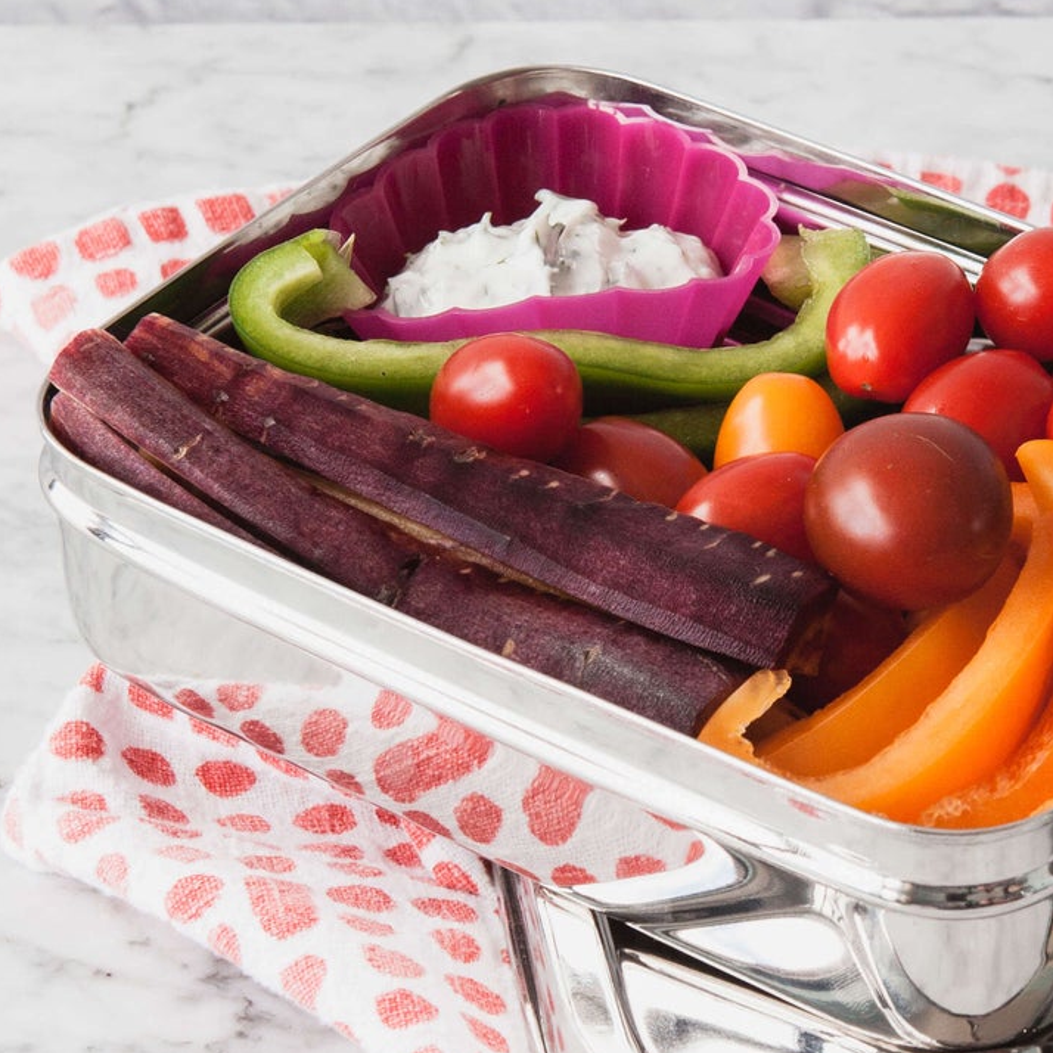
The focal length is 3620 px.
**What is the longest measurement of the fluted silicone cup seen at 565,167 in cm?**
8.2

**Quick one: depth of the green bell pepper slice seen at 599,360 in cm?**
62.0

**What's the overall length of the green bell pepper slice seen at 599,360 in cm?**
10.2

**between the fluted silicone cup seen at 565,167 and the stainless steel lunch box which is further from camera**
fluted silicone cup

